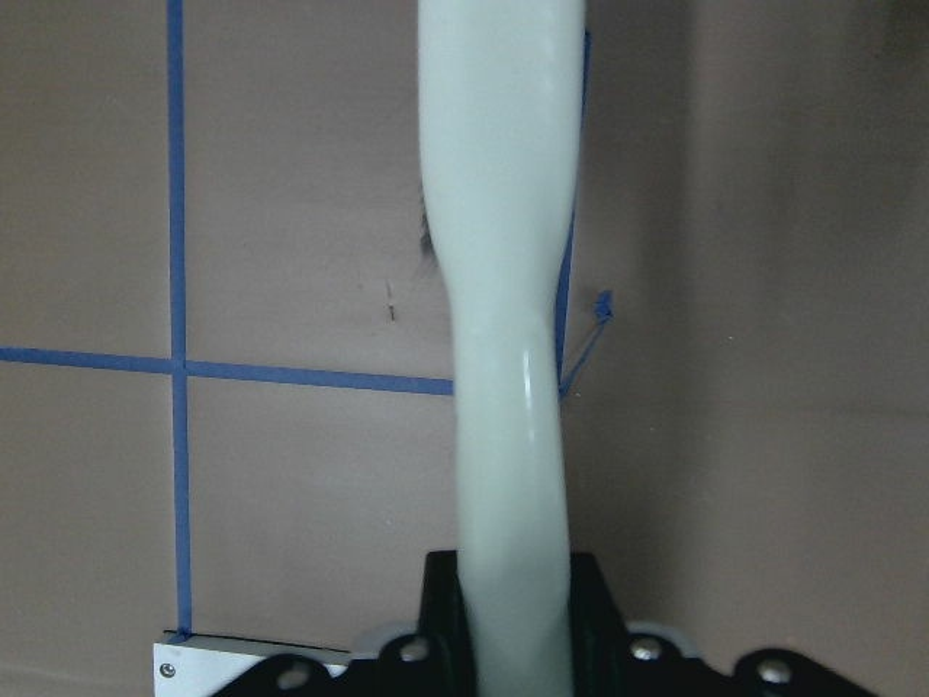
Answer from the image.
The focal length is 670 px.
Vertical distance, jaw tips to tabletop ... 0.261 metres
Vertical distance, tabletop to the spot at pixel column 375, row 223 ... 0.000 metres
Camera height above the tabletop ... 0.410 metres
